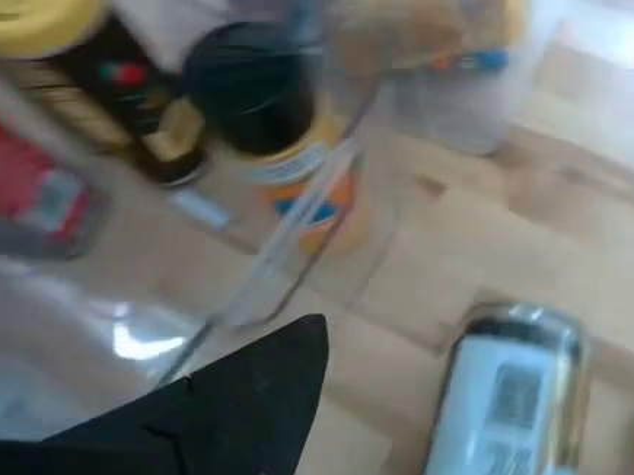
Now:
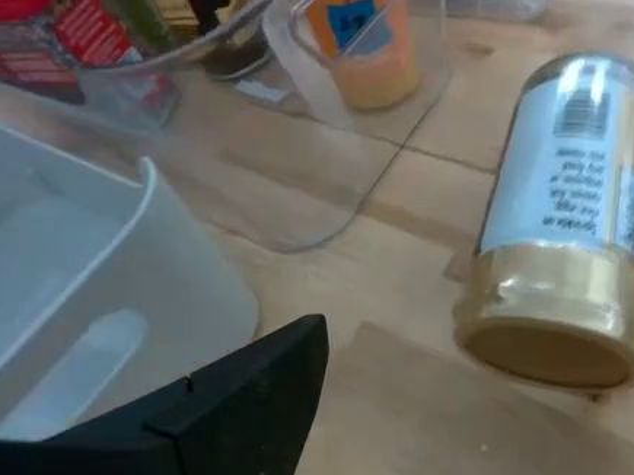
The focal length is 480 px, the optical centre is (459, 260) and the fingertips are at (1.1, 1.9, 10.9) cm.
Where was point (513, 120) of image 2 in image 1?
[449, 374]
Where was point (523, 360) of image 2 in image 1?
out of view
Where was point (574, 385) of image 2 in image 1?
out of view
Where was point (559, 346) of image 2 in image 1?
out of view
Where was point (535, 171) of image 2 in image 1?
[464, 469]
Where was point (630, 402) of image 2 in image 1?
out of view
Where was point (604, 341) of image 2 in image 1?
out of view
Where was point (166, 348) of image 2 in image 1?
out of view
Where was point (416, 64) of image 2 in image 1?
[367, 206]
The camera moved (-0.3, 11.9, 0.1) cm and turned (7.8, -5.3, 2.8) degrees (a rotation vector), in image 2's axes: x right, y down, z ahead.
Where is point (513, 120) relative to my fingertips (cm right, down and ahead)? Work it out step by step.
Same point in image 1: (449, 374)
Lens distortion: small
Corrected for the turn = (449, 374) rotated by (-7.8, 5.3, -2.8) degrees = (502, 446)
Parallax in y = 446 − 120 = 326 px
Pixels from centre = 446 − 260 = 186 px
Depth = (focal length × move down − pixels from centre × move ahead) / parallax = (480 × 11.9 − 186 × 0.1) / 326 = (5712 − 18.6) / 326 = 5693.4 / 326 = 17.5 cm
Right of the camera = (x − centre x) × depth / focal length = (513 − 459) × 17.5 / 480 = 2.0 cm
Down from the camera = (y − centre y) × depth / focal length = (120 − 260) × 17.5 / 480 = -5.1 cm
From the fingertips = (right, down, depth) − fingertips = (2.0, -5.1, 17.5) − (1.1, 1.9, 10.9) = (0.9, -7.0, 6.6) cm
Would closing now pinch that exact spot? no
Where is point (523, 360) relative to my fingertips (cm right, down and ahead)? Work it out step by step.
Same point in image 1: out of view, so can't triangulate
Depth by eye ≈ 15.0 cm
Right of the camera = (x − centre x) × depth / focal length = (523 − 459) × 15.0 / 480 = 2.0 cm
Down from the camera = (y − centre y) × depth / focal length = (360 − 260) × 15.0 / 480 = 3.1 cm
From the fingertips = (right, down, depth) − fingertips = (2.0, 3.1, 15.0) − (1.1, 1.9, 10.9) = (0.9, 1.2, 4.1) cm
Would closing now pinch that exact spot? no
